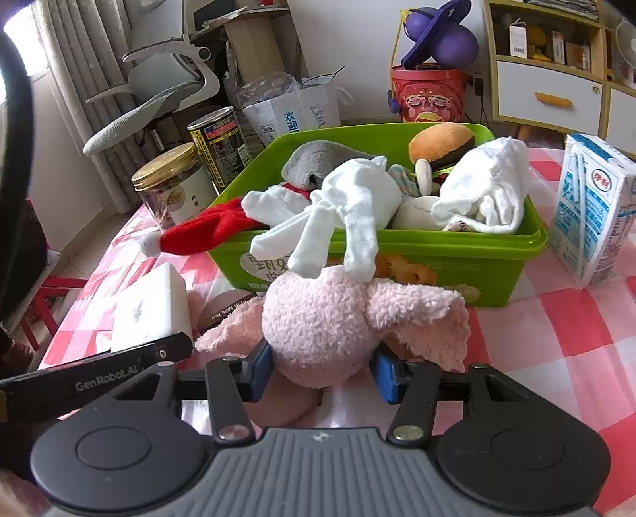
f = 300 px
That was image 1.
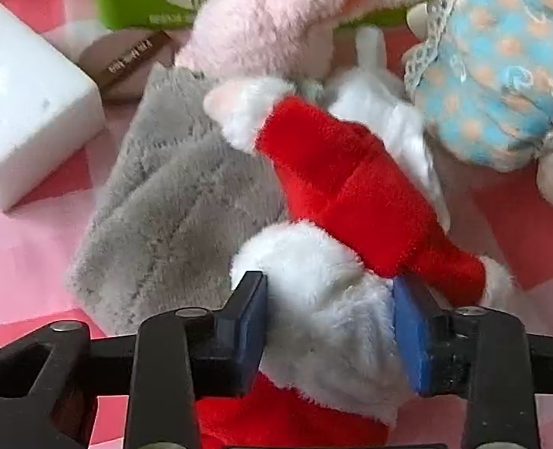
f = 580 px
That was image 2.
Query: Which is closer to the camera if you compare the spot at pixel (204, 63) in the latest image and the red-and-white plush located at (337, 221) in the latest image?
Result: The red-and-white plush located at (337, 221) in the latest image is the nearer one.
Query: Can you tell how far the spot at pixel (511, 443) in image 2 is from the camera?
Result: Roughly 6.4 cm.
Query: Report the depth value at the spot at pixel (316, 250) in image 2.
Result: It's roughly 14.0 cm from the lens.
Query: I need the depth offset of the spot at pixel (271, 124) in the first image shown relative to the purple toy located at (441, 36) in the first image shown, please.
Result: Looks like 34.5 cm.
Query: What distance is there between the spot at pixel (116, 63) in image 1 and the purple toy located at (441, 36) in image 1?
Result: About 148.8 cm apart.
